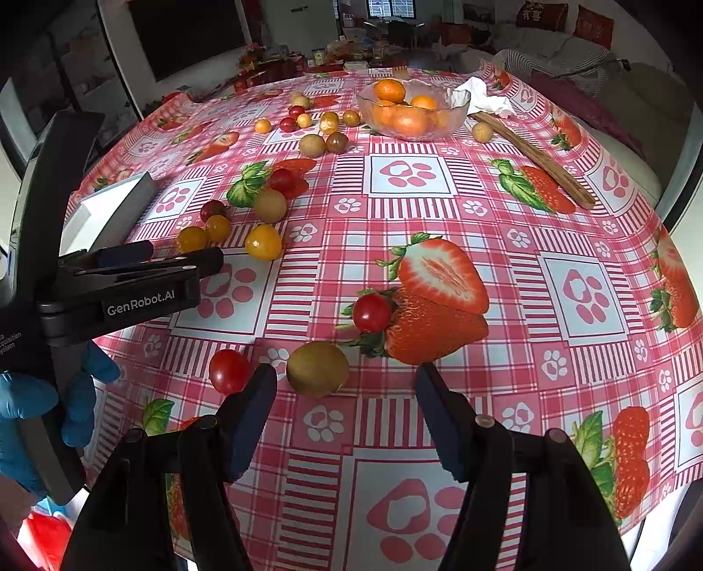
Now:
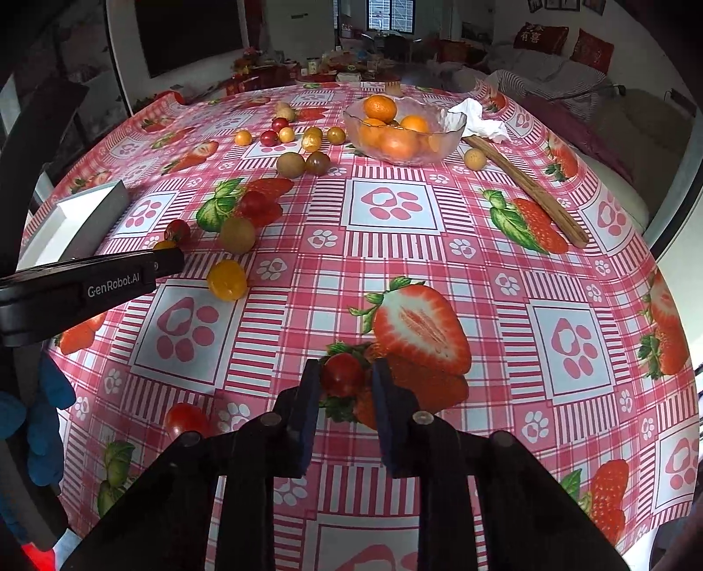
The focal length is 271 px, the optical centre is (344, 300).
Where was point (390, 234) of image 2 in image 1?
[408, 198]
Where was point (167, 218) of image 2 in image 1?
[198, 201]
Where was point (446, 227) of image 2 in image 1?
[459, 191]
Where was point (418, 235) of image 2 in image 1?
[434, 198]
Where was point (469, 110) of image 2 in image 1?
[474, 87]
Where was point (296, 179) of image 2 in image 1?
[318, 158]
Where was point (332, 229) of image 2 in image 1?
[355, 197]
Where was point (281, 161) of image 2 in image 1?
[302, 143]
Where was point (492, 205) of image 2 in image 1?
[501, 172]
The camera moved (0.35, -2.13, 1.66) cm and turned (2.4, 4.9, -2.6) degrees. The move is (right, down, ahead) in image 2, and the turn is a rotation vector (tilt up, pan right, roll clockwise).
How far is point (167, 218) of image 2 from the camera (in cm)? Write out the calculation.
Match in image 1: (198, 201)
Lens distortion: too large to triangulate
Depth by eye ≈ 20.8 cm
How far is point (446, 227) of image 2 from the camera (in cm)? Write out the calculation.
Match in image 1: (459, 191)
Lens distortion: too large to triangulate
Depth by eye ≈ 18.6 cm
